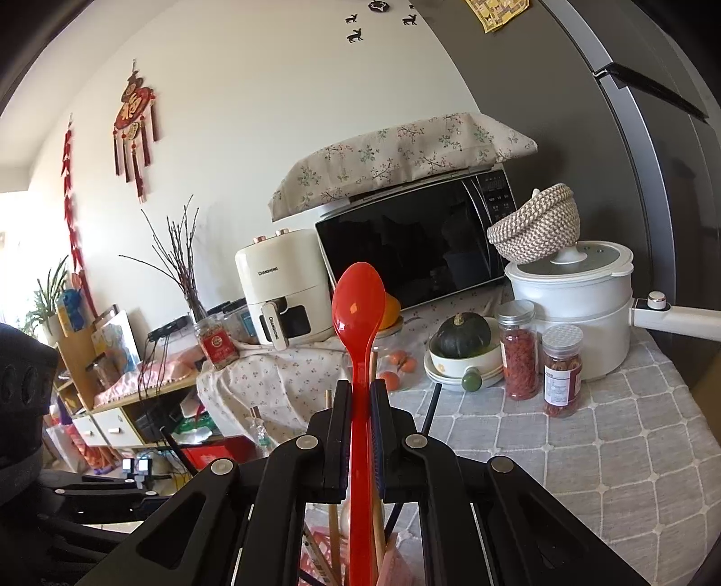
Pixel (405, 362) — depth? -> Roughly 57 cm
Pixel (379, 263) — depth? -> Roughly 58 cm
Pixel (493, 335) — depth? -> Roughly 45 cm
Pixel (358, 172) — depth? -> Roughly 50 cm
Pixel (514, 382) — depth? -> Roughly 36 cm
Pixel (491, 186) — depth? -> Roughly 51 cm
